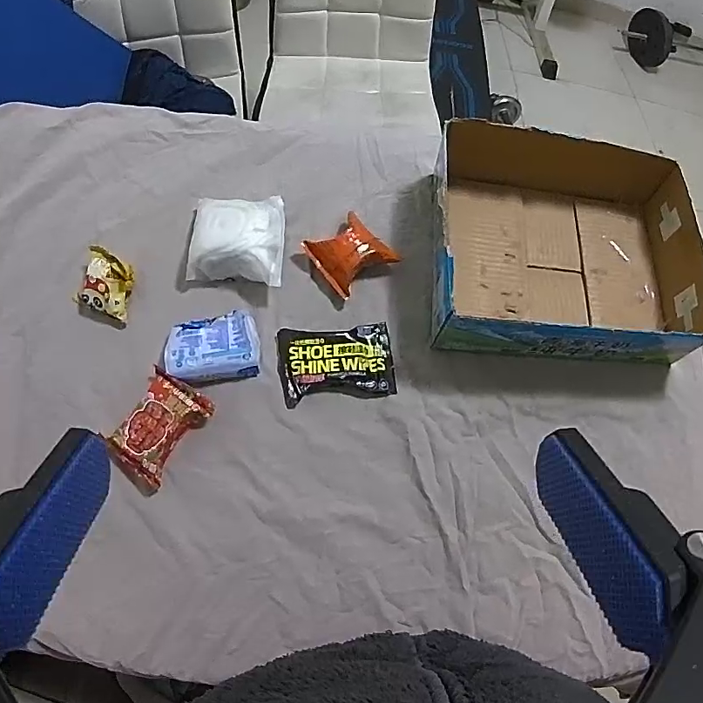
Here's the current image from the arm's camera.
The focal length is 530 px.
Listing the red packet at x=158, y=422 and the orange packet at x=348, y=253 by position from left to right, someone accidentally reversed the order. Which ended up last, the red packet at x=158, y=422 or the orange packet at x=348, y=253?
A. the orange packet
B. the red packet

B

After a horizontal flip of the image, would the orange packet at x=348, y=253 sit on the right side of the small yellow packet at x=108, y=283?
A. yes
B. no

B

